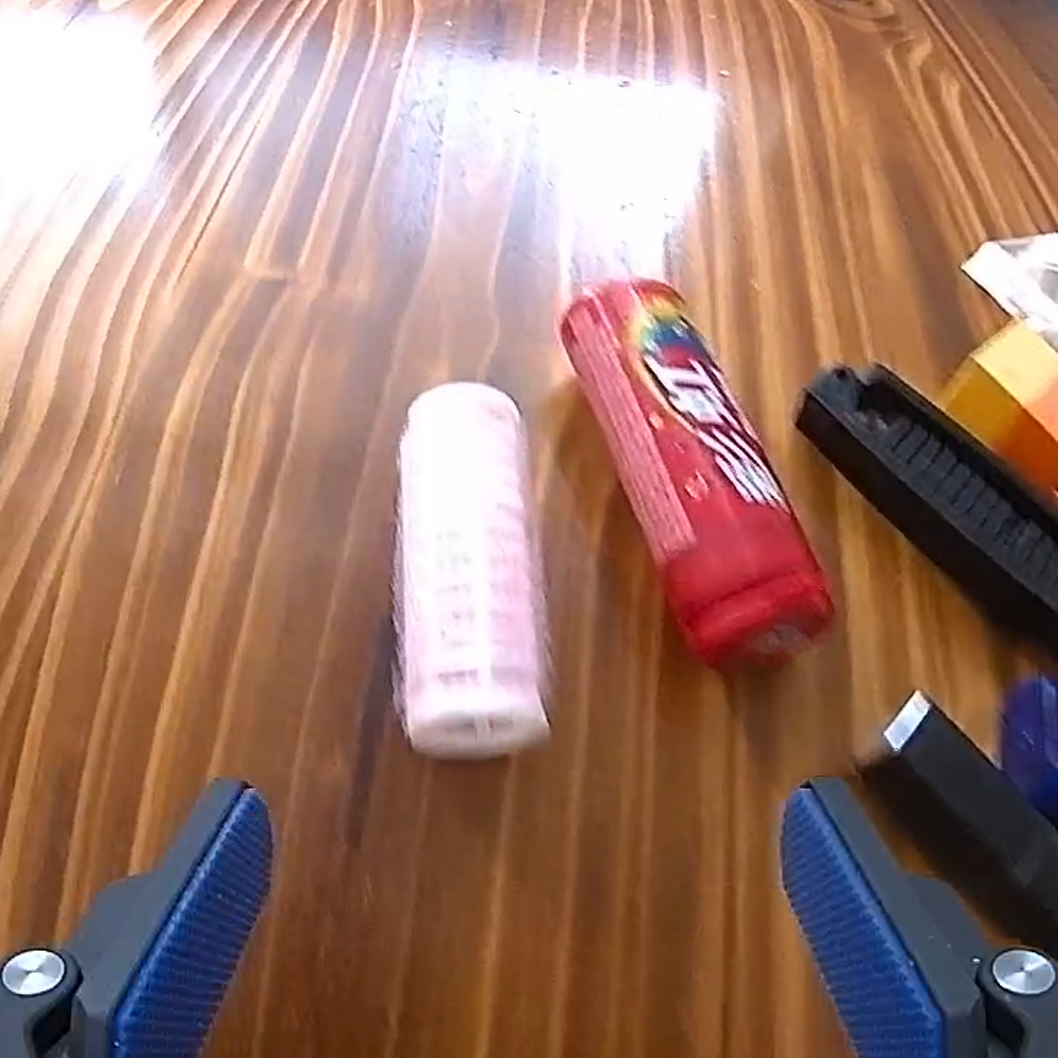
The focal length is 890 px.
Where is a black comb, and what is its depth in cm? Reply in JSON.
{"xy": [961, 497], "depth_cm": 19.9}
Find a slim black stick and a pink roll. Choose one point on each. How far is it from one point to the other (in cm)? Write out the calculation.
Slim black stick: at (996, 838), depth ≈ 15.6 cm
Pink roll: at (470, 592), depth ≈ 16.3 cm
Gap in the image plane ≈ 11.7 cm
Depth gap = 16.3 − 15.6 = 0.7 cm
Straight-line distance = √(gap in the image plane² + depth gap²) = √(11.7² + 0.7²) = 11.7 cm
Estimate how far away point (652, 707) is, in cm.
18.2
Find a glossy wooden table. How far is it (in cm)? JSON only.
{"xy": [97, 461], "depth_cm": 19.6}
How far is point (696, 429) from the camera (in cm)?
18.2
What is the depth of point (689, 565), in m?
0.172
